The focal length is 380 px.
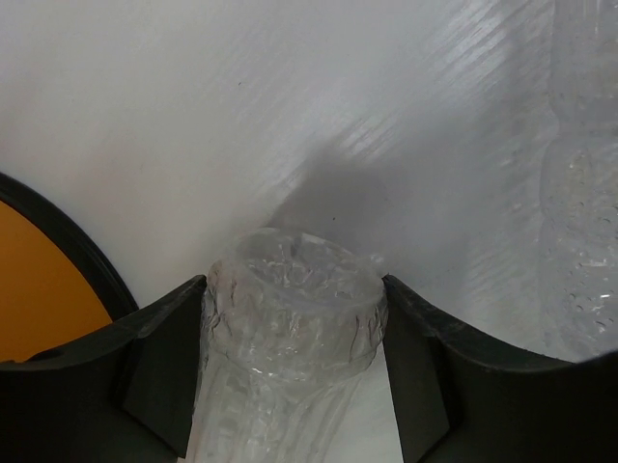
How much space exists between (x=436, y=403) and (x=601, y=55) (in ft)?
0.368

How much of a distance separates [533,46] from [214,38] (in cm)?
11.0

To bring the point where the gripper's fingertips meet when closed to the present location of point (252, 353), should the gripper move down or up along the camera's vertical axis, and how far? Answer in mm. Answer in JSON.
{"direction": "down", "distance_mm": 21}

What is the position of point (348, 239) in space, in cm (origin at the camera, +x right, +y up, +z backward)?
(1.5, -0.1, -15.1)

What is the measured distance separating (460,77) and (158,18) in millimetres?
115

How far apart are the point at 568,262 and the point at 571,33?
74 mm

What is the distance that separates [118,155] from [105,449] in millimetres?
131

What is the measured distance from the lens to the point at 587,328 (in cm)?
13.8

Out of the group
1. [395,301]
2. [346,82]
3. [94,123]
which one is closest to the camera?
[395,301]

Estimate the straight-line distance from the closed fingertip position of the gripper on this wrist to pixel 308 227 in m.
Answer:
0.021

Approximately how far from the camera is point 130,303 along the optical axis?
0.188 m

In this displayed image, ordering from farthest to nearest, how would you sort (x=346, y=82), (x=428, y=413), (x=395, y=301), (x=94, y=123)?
(x=94, y=123)
(x=346, y=82)
(x=395, y=301)
(x=428, y=413)

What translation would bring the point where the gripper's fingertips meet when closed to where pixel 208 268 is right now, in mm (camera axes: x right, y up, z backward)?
(-42, 2, -24)

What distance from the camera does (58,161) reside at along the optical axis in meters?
0.176

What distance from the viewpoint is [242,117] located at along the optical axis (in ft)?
0.488

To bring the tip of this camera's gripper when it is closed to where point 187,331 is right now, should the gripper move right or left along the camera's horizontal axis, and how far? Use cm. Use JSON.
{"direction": "left", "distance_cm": 3.1}

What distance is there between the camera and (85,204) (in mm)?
180

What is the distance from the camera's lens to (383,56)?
0.130 m

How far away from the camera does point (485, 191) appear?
0.134 metres

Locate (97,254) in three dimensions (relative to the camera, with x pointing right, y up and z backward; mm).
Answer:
(-105, -8, -184)

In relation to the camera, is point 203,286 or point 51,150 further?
point 51,150

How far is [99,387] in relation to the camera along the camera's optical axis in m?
0.068

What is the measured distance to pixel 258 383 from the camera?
12.5cm

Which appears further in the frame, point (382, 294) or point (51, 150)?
point (51, 150)

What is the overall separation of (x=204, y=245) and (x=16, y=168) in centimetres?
10.5

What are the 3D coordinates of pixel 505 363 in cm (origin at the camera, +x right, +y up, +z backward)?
(3.1, -2.0, -6.0)

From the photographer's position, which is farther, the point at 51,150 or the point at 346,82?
the point at 51,150
